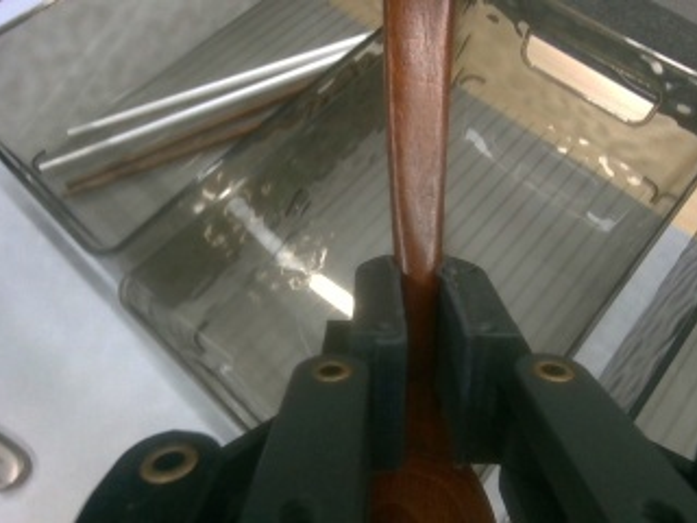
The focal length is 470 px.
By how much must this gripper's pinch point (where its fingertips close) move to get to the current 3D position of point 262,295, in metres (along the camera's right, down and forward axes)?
(-0.063, 0.010, 0.157)

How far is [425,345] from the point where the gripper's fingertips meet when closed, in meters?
0.02

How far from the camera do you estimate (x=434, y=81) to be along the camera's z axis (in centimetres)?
8.5

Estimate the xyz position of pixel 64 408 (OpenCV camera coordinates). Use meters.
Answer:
(-0.147, 0.077, 0.252)

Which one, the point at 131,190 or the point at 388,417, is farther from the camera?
the point at 131,190

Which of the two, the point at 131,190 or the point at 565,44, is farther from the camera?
the point at 131,190

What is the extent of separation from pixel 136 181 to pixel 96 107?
0.222 feet

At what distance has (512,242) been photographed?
10.70 inches

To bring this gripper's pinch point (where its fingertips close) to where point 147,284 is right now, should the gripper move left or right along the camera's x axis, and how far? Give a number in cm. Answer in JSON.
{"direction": "left", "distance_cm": 10.1}

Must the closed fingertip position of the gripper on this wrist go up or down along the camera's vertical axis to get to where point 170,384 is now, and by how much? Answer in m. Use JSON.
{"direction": "down", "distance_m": 0.056}

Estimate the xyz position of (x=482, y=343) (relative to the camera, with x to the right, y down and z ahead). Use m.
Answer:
(0.020, 0.012, 0.071)

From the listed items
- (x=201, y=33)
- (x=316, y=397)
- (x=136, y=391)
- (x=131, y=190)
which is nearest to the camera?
(x=316, y=397)

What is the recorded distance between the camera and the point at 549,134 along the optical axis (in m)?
0.30

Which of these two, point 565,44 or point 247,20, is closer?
point 565,44

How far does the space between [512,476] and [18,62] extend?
326mm

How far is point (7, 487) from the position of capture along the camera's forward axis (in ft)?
0.78

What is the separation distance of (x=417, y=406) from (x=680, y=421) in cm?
21.2

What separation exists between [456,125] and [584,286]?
0.428 ft

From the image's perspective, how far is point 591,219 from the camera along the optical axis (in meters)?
0.28

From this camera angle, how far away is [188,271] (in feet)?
0.76

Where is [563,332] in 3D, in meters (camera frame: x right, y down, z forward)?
(0.115, 0.038, 0.247)

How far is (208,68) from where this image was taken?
340 mm

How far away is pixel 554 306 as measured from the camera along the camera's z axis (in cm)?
25.5

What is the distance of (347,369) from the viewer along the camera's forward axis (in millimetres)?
69

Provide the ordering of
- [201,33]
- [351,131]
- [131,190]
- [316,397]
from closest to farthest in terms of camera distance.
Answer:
[316,397] < [351,131] < [131,190] < [201,33]

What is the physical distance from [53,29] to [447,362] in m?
0.31

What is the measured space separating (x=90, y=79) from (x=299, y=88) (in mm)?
133
